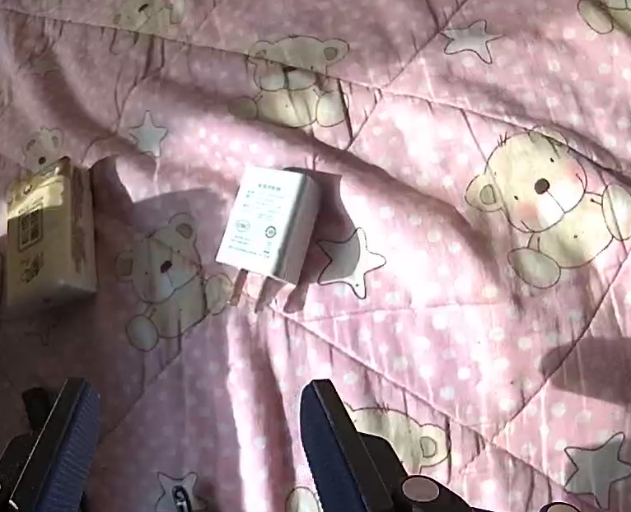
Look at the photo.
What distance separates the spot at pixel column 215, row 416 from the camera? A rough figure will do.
About 8 inches
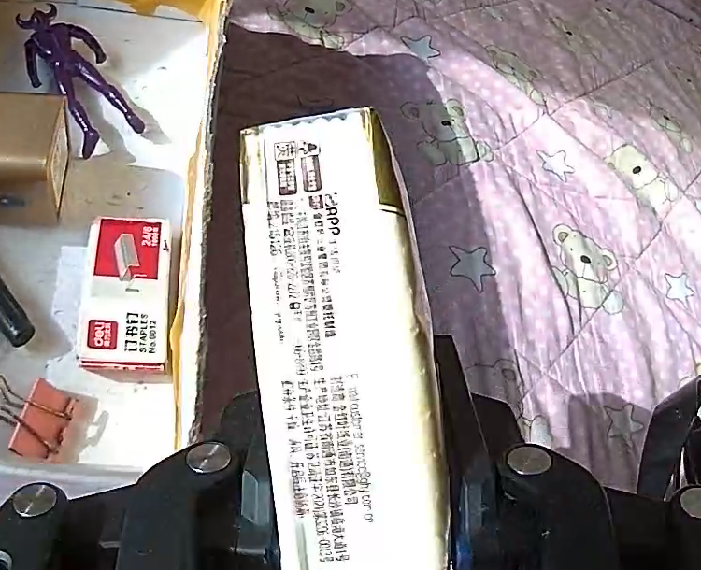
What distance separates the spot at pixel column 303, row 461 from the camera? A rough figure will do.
About 3 inches
